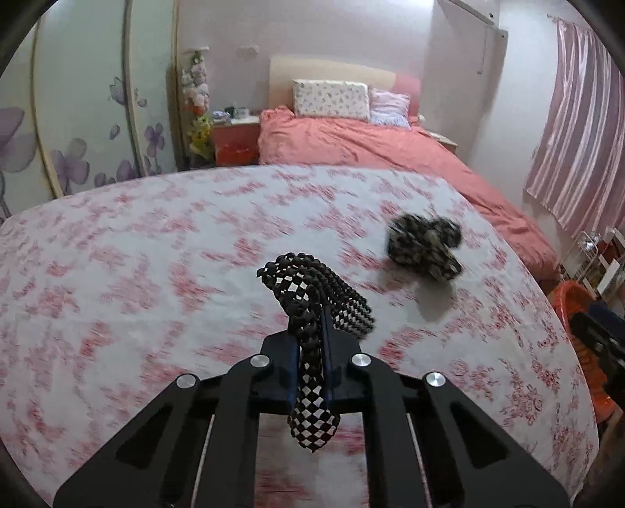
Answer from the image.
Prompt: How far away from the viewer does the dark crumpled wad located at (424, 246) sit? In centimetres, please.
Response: Depth: 19.4 cm.

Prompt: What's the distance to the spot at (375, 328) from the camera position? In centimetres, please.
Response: About 17.4 cm from the camera.

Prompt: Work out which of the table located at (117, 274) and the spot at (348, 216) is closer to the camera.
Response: The table located at (117, 274) sits closer.

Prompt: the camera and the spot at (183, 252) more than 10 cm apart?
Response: Yes.

